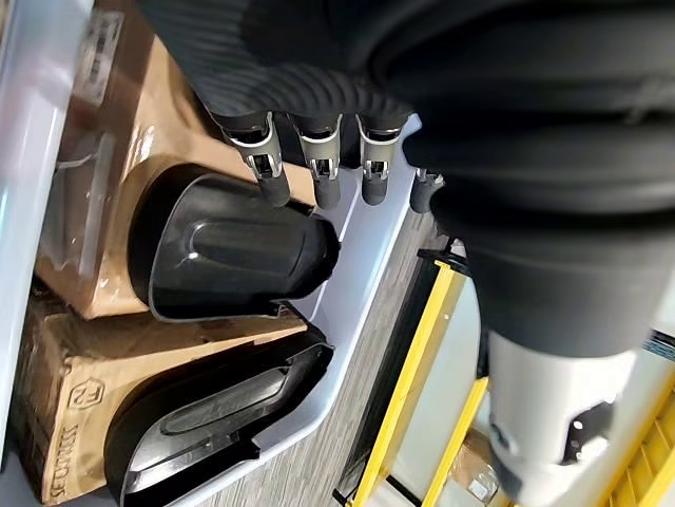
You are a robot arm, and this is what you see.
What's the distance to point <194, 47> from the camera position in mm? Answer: 74 mm.
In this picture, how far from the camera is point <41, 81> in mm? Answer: 142 mm.
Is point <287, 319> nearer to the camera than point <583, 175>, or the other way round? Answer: Point <583, 175>.
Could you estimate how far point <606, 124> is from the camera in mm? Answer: 43 mm.
